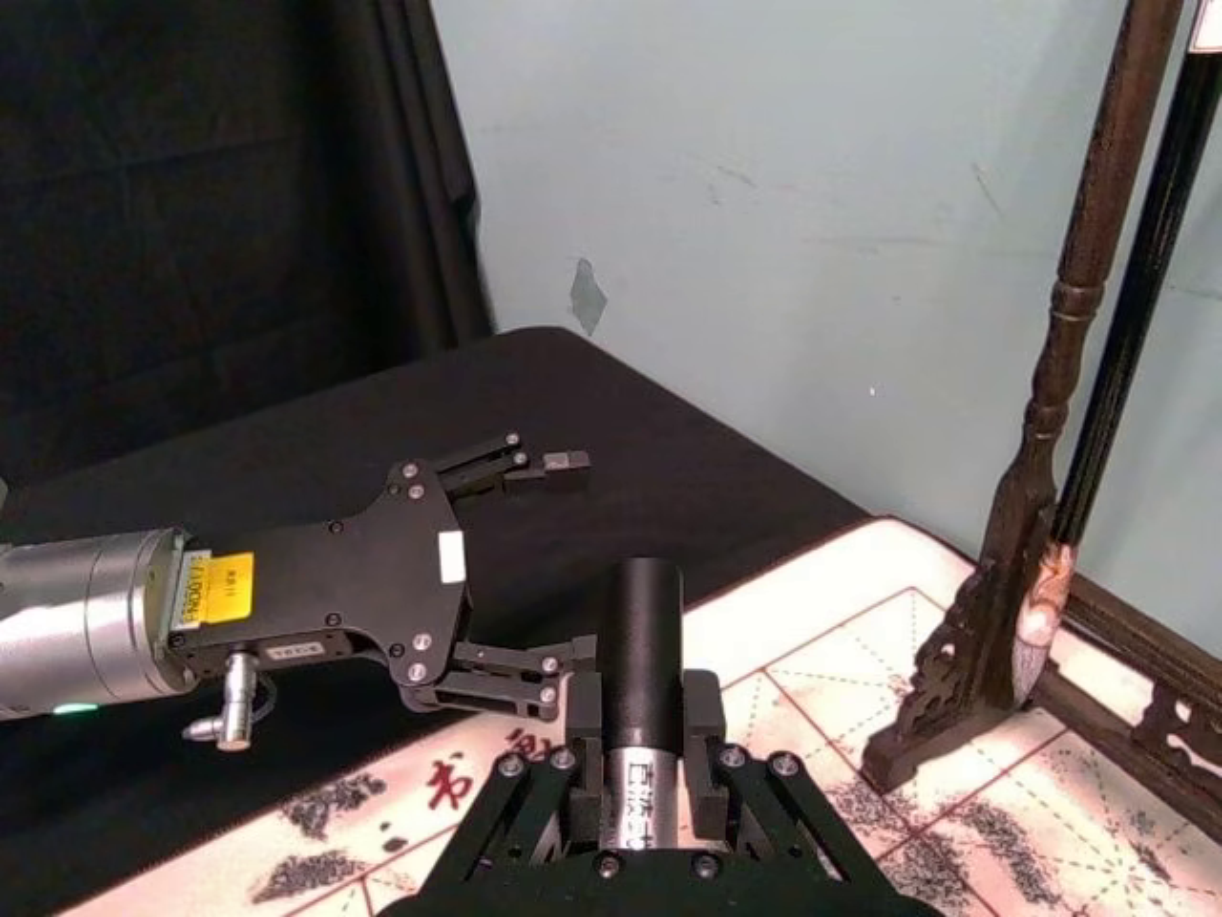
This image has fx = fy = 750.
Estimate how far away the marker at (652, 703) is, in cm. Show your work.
Actual size ≈ 1.6 cm
Edges: (604, 703), (680, 703)
Apparent size = 680 - 604 = 76 px
Depth = focal length × actual size / apparent size = 750 × 1.6 / 76 = 15.8 cm
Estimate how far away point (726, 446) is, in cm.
53.4
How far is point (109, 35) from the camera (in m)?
0.664
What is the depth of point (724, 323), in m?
0.532
